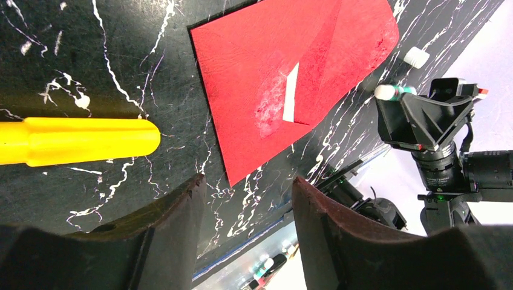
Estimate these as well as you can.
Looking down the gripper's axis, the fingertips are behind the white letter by 9 centimeters.
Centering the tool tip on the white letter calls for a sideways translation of 3 centimeters to the right.
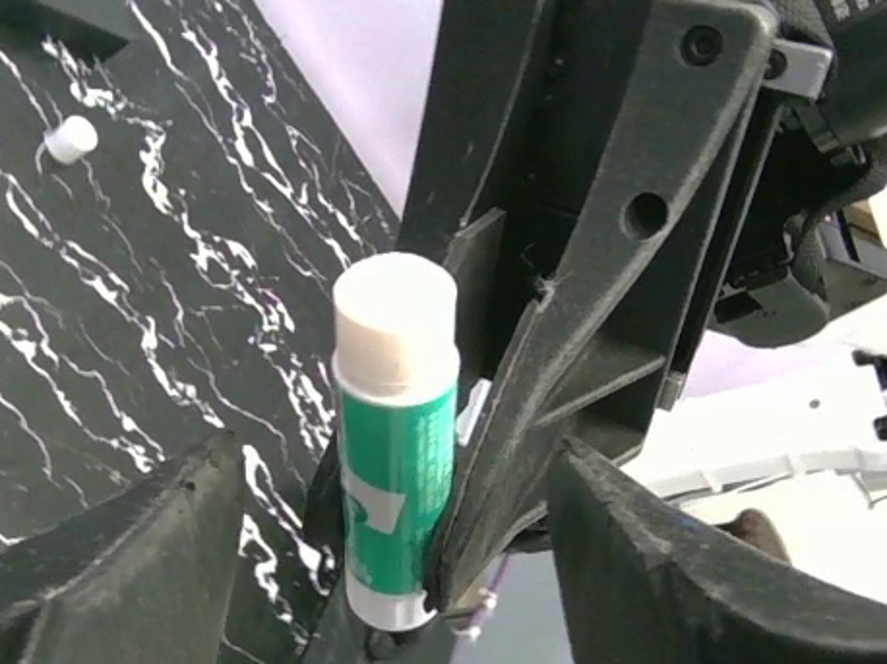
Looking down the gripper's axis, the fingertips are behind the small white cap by 31 centimeters.
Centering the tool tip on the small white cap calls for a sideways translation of 19 centimeters to the left.
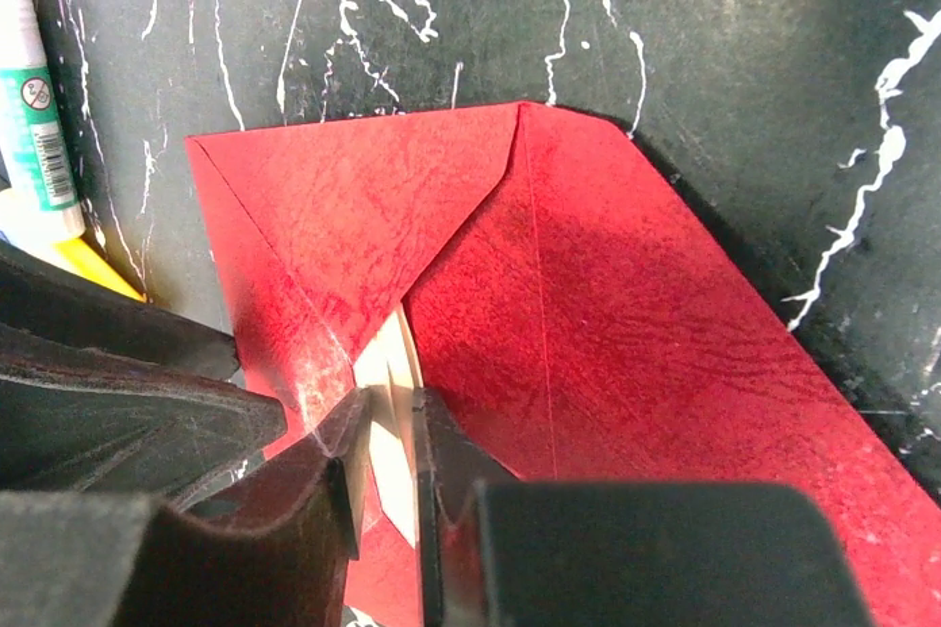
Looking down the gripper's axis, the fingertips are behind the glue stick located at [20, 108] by 10 centimeters.
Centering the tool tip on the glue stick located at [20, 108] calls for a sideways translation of 12 centimeters to the left.
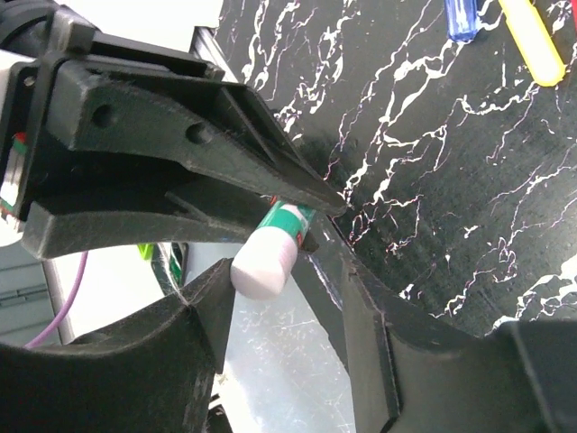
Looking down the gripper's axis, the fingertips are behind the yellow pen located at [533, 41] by 18 centimeters.
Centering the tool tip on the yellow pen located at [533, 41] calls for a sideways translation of 16 centimeters to the right.
